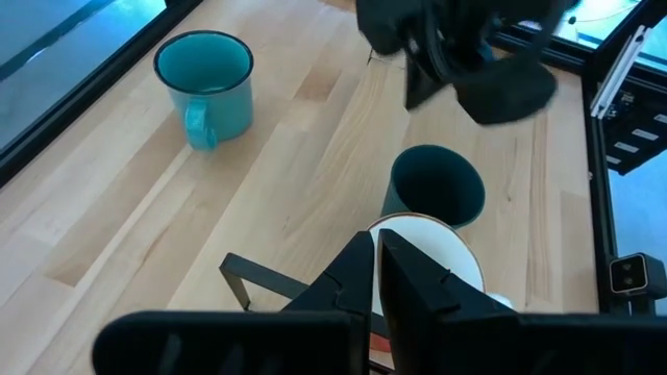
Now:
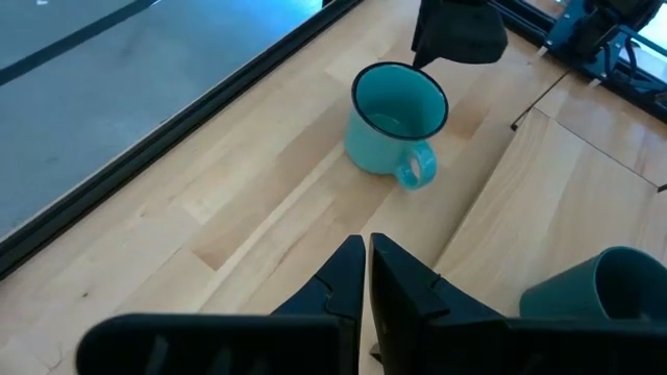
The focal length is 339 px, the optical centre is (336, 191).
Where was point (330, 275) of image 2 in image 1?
on the gripper
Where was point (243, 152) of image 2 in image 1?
[91, 167]
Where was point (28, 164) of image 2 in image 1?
out of view
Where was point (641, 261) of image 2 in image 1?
[439, 153]
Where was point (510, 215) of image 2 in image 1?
[360, 155]
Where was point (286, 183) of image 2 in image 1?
[141, 185]
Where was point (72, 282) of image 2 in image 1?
out of view
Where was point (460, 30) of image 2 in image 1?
out of view
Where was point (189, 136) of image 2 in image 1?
[27, 166]
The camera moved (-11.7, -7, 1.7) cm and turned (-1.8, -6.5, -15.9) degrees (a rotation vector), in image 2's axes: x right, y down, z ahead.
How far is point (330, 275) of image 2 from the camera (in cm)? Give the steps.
Same point in image 1: it moves with the camera, so can't triangulate
Depth ≈ 7.4 cm
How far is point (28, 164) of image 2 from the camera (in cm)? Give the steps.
Same point in image 1: out of view, so can't triangulate
Depth ≈ 120.6 cm
